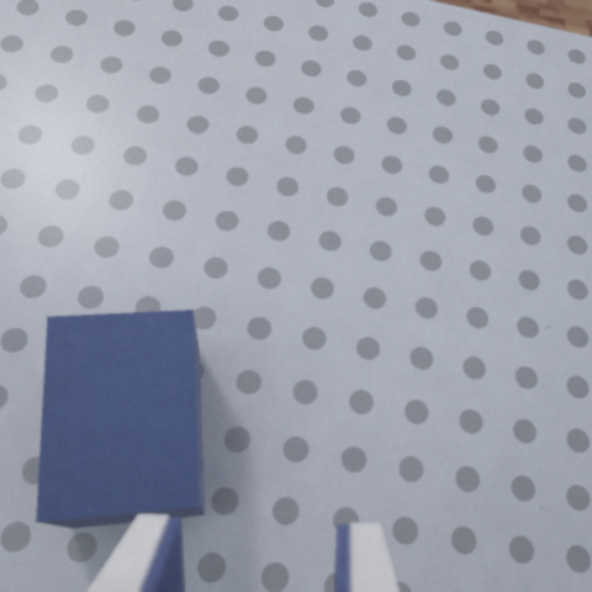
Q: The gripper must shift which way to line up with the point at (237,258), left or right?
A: Left!
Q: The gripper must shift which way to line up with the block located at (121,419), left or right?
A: Left!
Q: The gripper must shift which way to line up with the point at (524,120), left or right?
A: Right!
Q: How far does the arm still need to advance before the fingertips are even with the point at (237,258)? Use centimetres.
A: Still 11.1 centimetres.
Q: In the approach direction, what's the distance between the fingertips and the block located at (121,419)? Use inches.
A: Looks like 1.8 inches.
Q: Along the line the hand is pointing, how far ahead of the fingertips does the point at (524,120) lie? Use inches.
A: About 6.4 inches, forward only.
